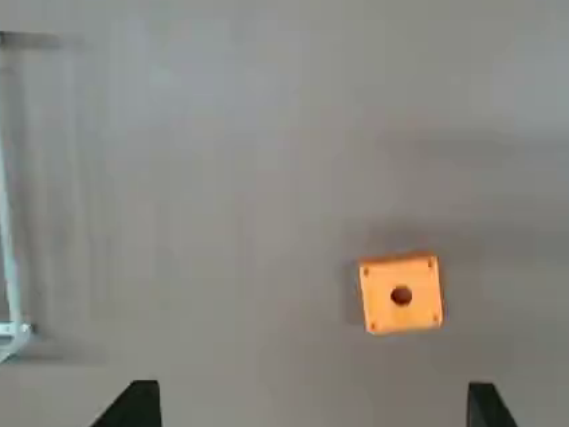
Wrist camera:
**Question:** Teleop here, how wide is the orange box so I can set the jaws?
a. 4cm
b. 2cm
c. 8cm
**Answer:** c

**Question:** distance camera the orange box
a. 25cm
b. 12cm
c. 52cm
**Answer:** c

